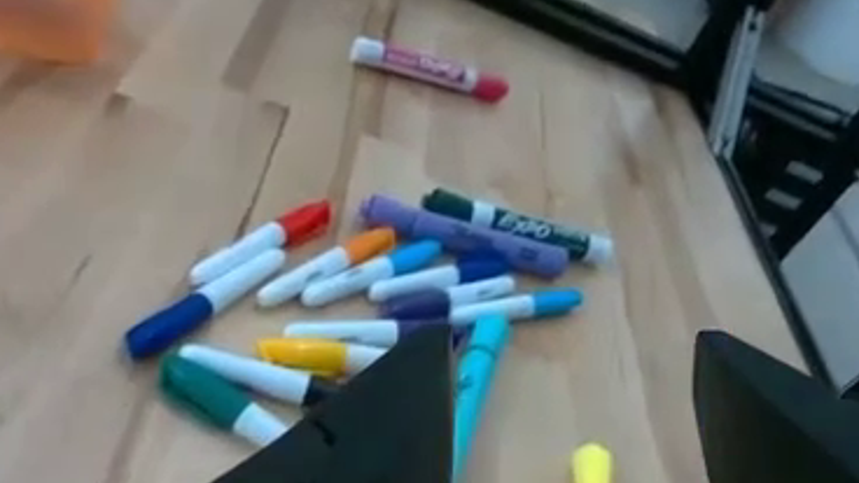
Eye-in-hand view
To list the green marker located at (589,246) ahead of the orange marker located at (372,243) when naming things across the image from one edge to the other, which edge, right or left, do you begin at?
Answer:
right
Which way, right or left in the image, would the green marker located at (589,246) be shoved if the orange marker located at (372,243) were pushed straight into it?
Answer:
right
